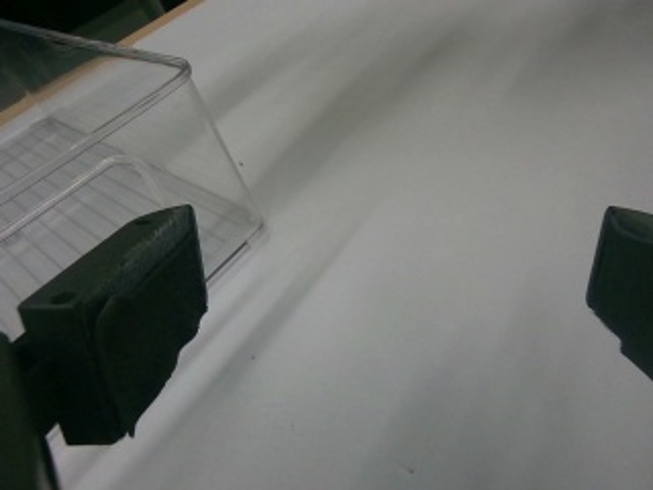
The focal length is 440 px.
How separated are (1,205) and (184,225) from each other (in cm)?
6.3

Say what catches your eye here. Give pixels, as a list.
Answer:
- clear plastic bin (68, 192)

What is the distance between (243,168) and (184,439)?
0.144 m

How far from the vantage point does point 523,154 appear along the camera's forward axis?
196 millimetres

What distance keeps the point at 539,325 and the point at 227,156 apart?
5.04 inches

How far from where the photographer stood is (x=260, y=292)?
0.183 metres

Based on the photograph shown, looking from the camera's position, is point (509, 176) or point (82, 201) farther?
point (509, 176)

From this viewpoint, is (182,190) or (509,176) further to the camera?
(509,176)

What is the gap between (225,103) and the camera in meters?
0.304

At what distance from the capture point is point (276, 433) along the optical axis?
141mm

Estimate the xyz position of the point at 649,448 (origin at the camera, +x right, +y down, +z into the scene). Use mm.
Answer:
(85, 54, 109)

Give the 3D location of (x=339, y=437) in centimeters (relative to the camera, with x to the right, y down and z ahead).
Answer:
(0.4, 5.9, 13.4)

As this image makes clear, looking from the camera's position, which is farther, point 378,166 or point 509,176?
point 378,166

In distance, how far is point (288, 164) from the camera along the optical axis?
239 millimetres

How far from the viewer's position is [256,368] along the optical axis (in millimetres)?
159

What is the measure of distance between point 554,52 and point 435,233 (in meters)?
0.155

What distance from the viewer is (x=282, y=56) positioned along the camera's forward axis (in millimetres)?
334

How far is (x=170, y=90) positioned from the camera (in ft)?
0.471
